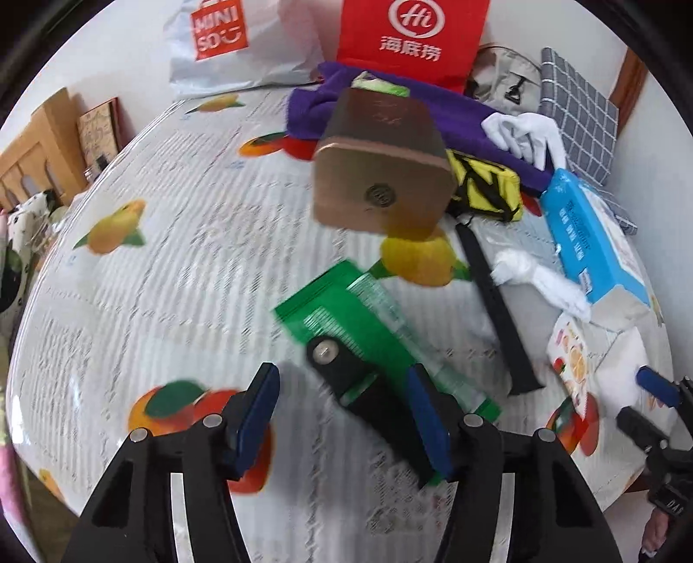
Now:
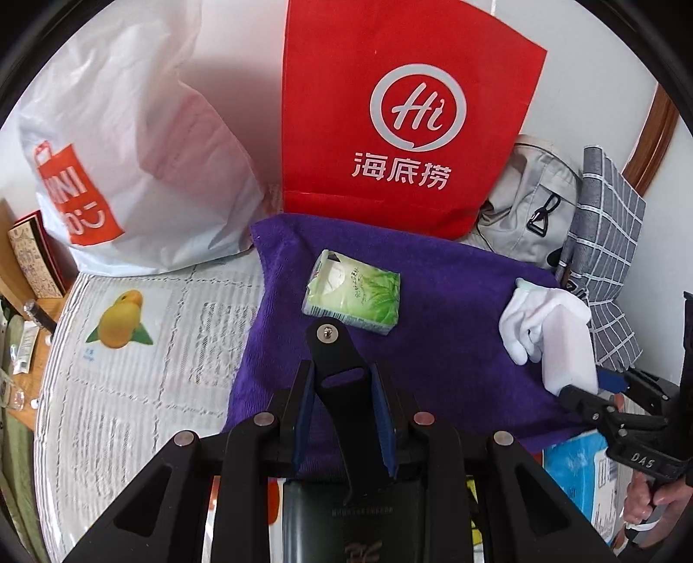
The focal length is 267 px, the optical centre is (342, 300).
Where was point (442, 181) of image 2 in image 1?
[435, 56]
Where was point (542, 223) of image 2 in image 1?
[516, 96]
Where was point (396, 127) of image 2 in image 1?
[404, 24]
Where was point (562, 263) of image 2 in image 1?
hidden
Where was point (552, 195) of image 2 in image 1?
[521, 79]
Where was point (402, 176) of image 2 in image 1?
[410, 51]
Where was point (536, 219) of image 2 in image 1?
[511, 93]
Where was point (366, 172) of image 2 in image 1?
[388, 47]
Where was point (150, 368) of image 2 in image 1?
[241, 113]
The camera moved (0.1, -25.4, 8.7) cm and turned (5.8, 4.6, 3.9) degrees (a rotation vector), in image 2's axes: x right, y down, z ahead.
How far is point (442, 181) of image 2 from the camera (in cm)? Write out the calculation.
Match in image 1: (435, 56)
Lens distortion: too large to triangulate
Depth by eye ≈ 23.4 cm
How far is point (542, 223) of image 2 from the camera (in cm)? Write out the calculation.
Match in image 1: (516, 96)
Lens distortion: too large to triangulate
Depth by eye ≈ 26.6 cm
